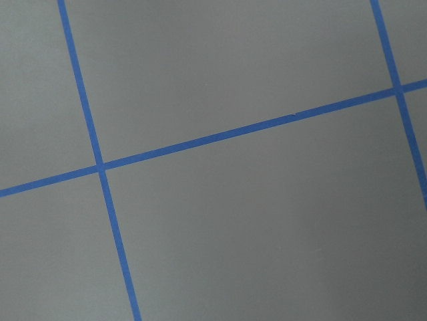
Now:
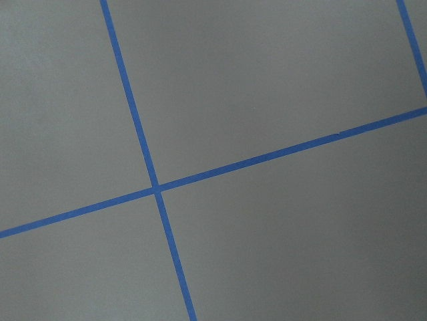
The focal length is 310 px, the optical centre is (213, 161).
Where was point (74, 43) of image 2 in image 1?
[18, 8]
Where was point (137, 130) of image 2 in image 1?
[81, 104]
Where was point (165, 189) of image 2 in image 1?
[110, 168]
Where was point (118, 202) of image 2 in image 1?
[59, 181]
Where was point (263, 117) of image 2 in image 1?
[216, 94]
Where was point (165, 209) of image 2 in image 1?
[108, 189]
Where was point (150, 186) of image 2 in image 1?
[94, 164]
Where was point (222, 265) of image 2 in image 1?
[167, 250]
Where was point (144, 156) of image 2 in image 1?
[88, 131]
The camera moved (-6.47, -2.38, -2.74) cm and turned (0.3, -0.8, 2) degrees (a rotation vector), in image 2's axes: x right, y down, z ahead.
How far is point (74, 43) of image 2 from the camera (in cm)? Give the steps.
Match in image 1: (18, 8)
Lens distortion: small
Without the rotation = (18, 8) rotated by (-0.3, 0.8, -2) degrees = (19, 18)
Shift in x = 19 - 74 = -55 px
Pixels from centre = 19 - 213 = -194 px
Depth = (focal length * move right - pixels from centre * move ahead) / shift = (310 * (-6.47) - (-194) * (-2.74)) / (-55) = (-2005.7 - 531.56) / (-55) = -2537.26 / (-55) = 46.1 cm
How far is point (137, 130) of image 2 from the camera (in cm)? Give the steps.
Match in image 1: (81, 104)
Lens distortion: small
Without the rotation = (81, 104) rotated by (-0.3, 0.8, -2) degrees = (84, 111)
Shift in x = 84 - 137 = -53 px
Pixels from centre = 84 - 213 = -129 px
Depth = (focal length * move right - pixels from centre * move ahead) / shift = (310 * (-6.47) - (-129) * (-2.74)) / (-53) = (-2005.7 - 353.46) / (-53) = -2359.16 / (-53) = 44.5 cm
